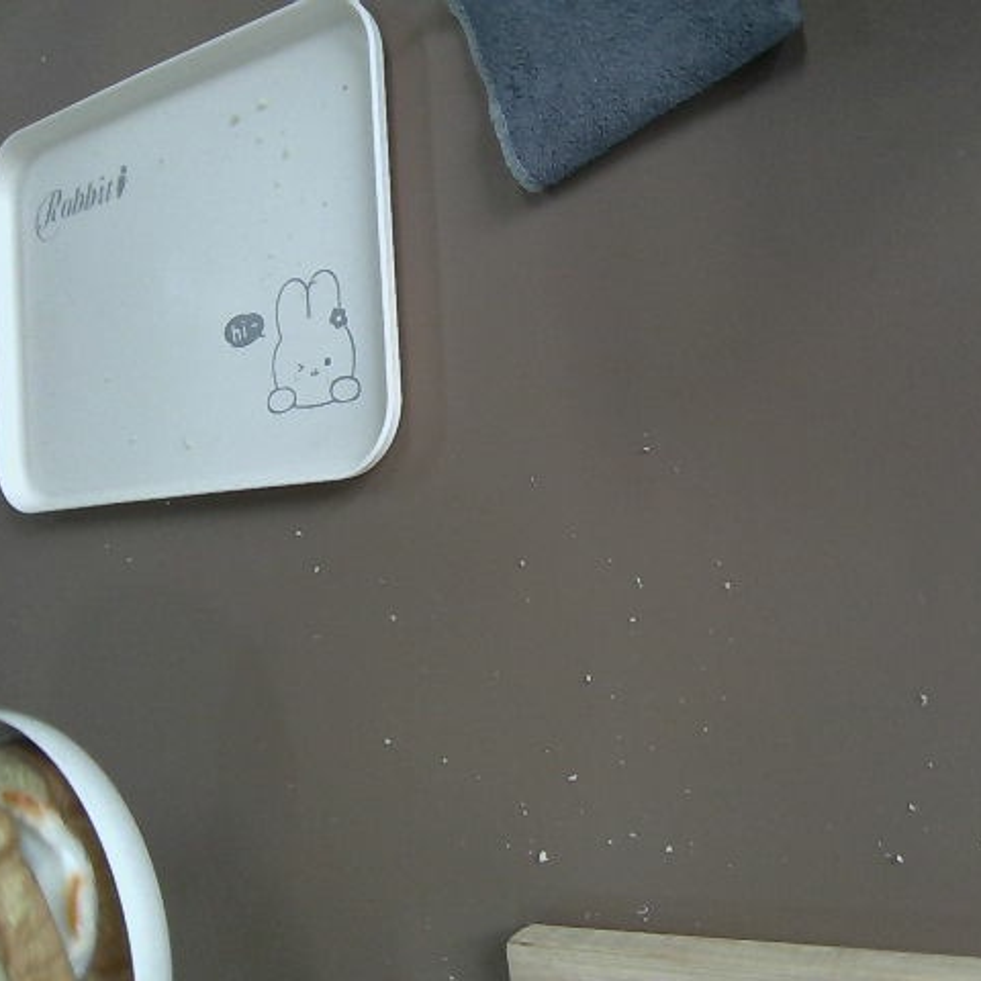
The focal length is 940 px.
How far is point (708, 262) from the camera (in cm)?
34.7
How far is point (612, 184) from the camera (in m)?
0.367
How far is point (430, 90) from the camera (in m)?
0.413
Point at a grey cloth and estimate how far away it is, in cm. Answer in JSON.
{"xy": [577, 72], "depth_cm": 36.4}
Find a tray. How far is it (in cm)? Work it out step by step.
Location: (195, 295)
Edges: (178, 56), (201, 493)
Apparent size = sqrt((201 - 178)**2 + (493 - 56)**2) = 438 px
Physical size ~ 22.6 cm
Distance = focal length * physical size / apparent size = 940 * 22.6 / 438 = 48.5 cm
